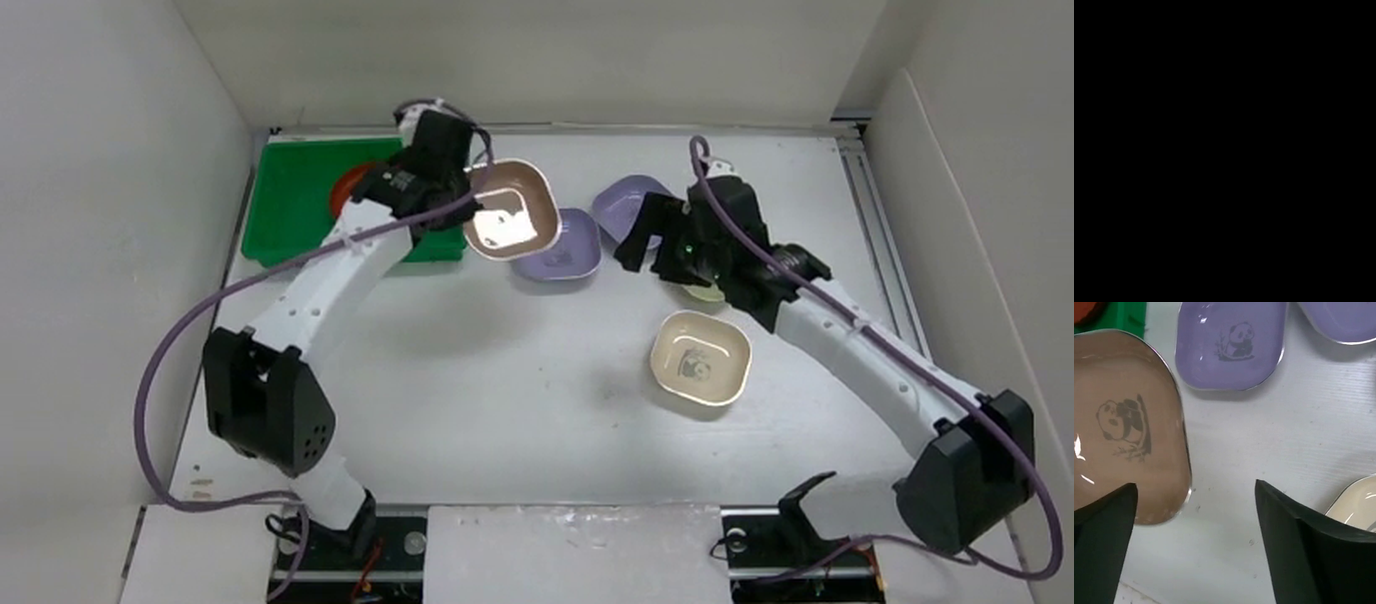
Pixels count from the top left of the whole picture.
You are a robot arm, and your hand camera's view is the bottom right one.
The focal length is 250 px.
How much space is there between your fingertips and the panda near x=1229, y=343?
9.9in.
